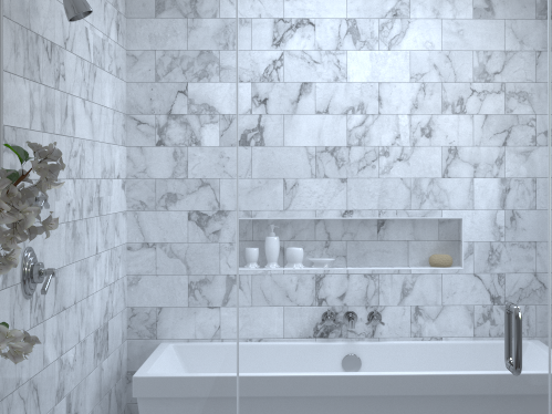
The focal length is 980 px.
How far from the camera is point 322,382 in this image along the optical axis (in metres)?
5.60

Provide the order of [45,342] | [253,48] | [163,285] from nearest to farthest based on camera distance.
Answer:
[45,342], [163,285], [253,48]

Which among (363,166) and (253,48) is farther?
(253,48)

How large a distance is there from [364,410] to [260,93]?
8.80 ft

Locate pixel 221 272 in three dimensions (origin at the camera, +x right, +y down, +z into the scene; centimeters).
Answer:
(-37, 45, 673)

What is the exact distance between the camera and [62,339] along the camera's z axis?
18.7ft

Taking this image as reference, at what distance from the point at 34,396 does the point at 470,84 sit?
382 cm

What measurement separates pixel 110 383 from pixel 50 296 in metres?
0.90

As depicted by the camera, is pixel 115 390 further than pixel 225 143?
No

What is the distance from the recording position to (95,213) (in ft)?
21.2

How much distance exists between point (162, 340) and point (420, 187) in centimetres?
206

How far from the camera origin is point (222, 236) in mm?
6827

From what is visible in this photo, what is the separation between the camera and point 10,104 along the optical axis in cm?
594

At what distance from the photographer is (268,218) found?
6.82 meters

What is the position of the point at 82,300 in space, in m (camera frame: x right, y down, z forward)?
(-1.17, 0.56, 6.03)

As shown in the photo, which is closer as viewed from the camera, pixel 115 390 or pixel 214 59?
pixel 115 390

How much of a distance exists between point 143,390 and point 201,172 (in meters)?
1.81

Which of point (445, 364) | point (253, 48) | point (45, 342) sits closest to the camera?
point (45, 342)

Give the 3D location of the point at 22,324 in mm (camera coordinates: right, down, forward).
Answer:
(-1356, 631, 5378)

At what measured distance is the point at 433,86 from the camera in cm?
719

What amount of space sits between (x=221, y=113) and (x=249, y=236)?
977 mm

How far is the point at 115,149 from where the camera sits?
23.0 feet

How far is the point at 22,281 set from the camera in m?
5.47
